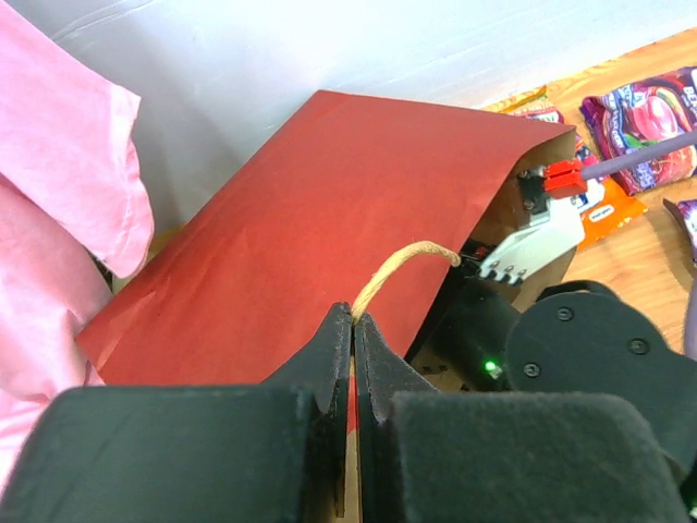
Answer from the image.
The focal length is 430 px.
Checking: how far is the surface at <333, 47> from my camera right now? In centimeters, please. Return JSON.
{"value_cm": 39.4}
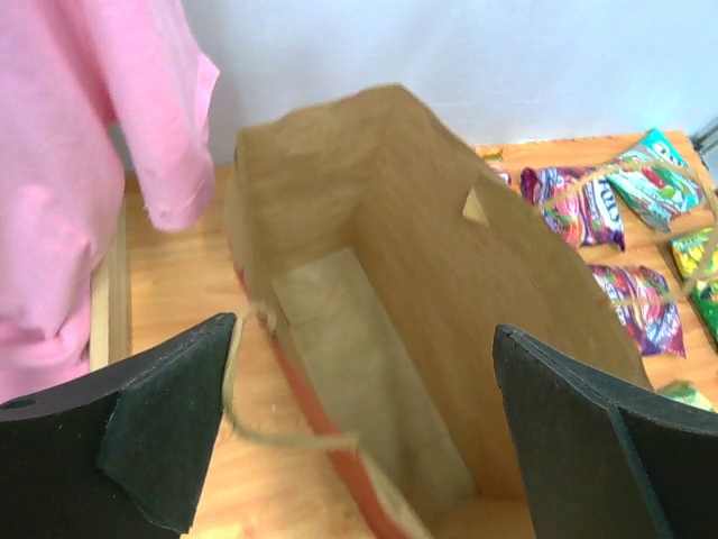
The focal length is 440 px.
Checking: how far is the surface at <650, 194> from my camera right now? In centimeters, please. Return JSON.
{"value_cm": 63.7}
